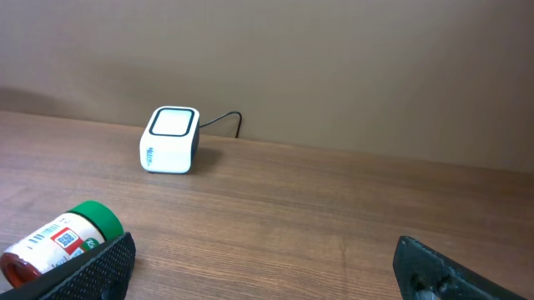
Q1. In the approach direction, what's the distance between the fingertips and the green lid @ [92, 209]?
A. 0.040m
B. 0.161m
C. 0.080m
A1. B.

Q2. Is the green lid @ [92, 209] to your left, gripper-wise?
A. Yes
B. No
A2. A.

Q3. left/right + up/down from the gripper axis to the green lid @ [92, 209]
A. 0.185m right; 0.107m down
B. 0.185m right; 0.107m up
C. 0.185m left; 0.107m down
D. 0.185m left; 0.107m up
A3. C.

